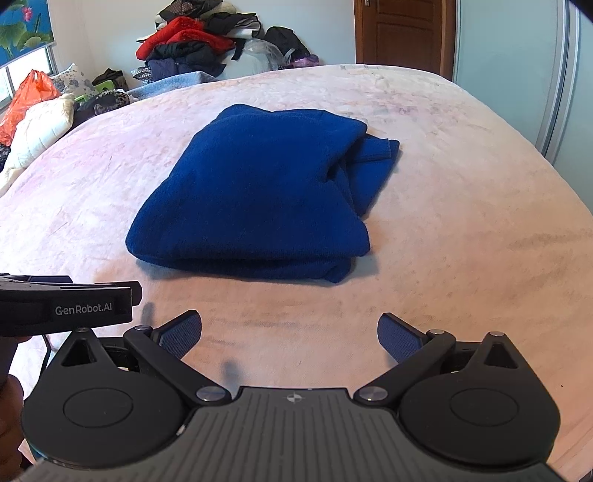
Q: Which has more distance from the camera: the spot at pixel 208,199 or the spot at pixel 203,63?
(1) the spot at pixel 208,199 (2) the spot at pixel 203,63
A: (2) the spot at pixel 203,63
Q: For the log: distance between the spot at pixel 126,352 and the spot at pixel 403,333?
(1) 0.6 in (2) 4.2 in (3) 2.2 in (4) 1.1 in
A: (2) 4.2 in
Q: What's the camera's distance to the spot at pixel 403,333?
(1) 2.1 in (2) 1.1 in (3) 8.0 in (4) 4.1 in
A: (4) 4.1 in
Q: How far is the spot at pixel 229,257 from me, looking through this camera?
(1) 4.6 in (2) 2.7 in (3) 7.9 in (4) 13.5 in
A: (3) 7.9 in
Q: I'd like the distance from the camera to the spot at pixel 291,425.
(1) 3.8 in (2) 1.9 in
A: (2) 1.9 in
Q: From the camera, how far is the spot at pixel 367,362?
(1) 11.0 in (2) 36.8 in (3) 20.1 in (4) 6.0 in
A: (4) 6.0 in
Q: What depth would a depth sensor at the camera report for the spot at pixel 126,352?
(1) 3.0 in (2) 1.5 in
A: (1) 3.0 in
